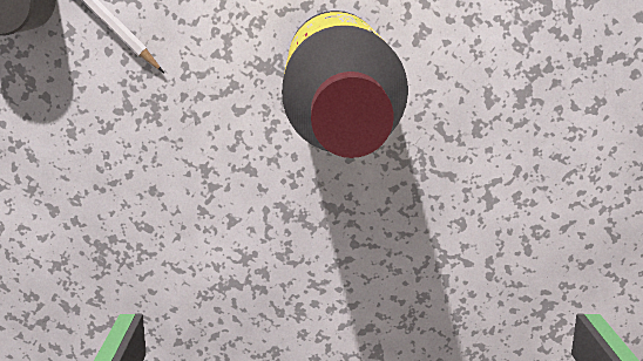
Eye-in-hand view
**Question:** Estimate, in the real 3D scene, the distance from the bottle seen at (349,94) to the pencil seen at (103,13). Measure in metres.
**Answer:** Looks like 0.203 metres.

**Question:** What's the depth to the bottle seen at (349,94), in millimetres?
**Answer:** Somewhere near 235 millimetres.

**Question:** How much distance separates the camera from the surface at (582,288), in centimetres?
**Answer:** Depth: 44.3 centimetres.

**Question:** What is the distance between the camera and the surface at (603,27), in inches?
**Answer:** Maybe 15.3 inches.

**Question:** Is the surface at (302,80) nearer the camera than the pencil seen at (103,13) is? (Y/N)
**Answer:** Y

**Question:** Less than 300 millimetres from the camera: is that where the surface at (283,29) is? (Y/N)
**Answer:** N

